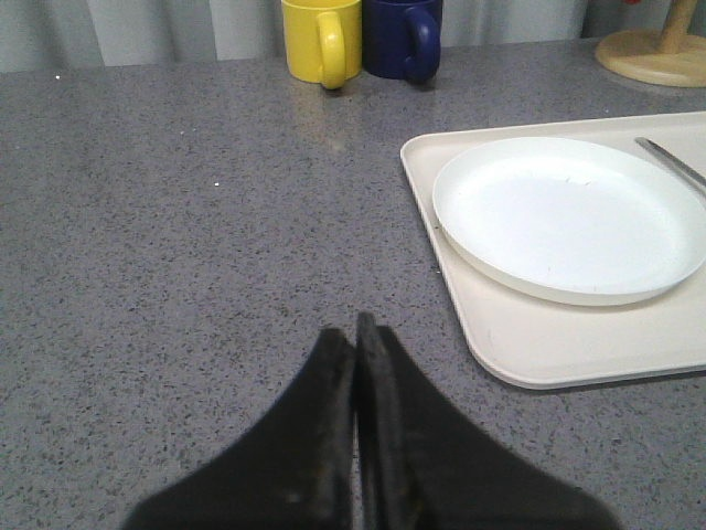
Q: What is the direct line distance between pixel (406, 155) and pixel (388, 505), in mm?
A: 407 millimeters
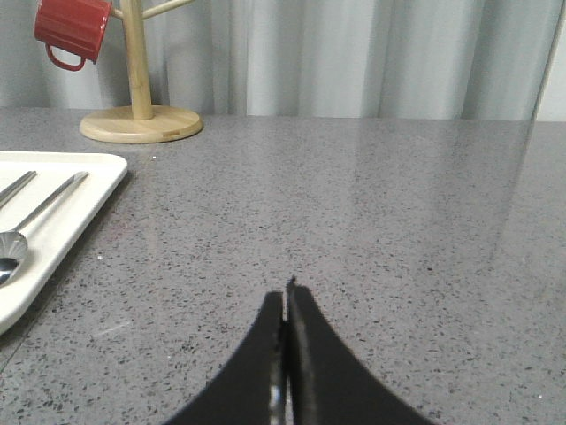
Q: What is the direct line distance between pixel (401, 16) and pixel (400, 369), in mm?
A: 543 millimeters
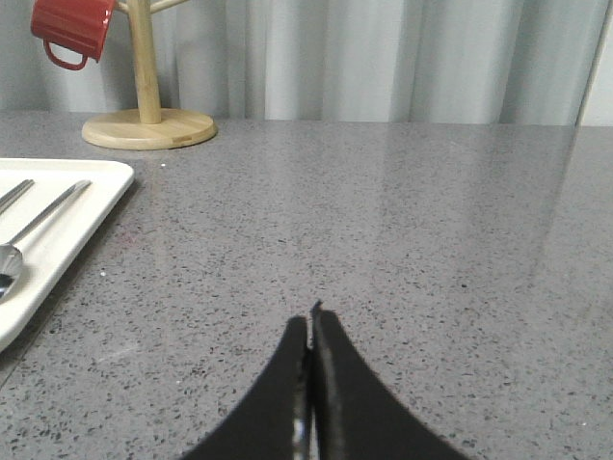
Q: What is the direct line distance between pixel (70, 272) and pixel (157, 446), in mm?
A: 149 millimeters
